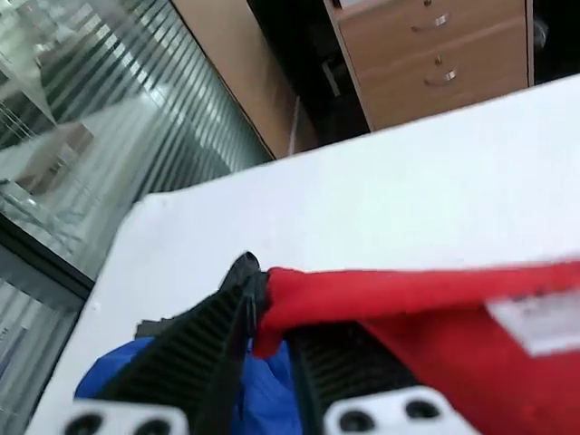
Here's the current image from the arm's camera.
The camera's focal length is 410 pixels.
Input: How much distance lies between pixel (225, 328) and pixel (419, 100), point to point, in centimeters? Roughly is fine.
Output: Approx. 150 centimeters
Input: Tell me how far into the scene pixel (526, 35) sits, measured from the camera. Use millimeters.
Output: Approx. 1266 millimeters
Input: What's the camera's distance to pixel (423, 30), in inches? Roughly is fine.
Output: Approx. 50 inches
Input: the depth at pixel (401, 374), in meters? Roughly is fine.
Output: Approx. 0.09 meters
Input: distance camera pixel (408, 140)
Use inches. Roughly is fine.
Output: Approx. 21 inches
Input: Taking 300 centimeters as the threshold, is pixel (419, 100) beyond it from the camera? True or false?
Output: False
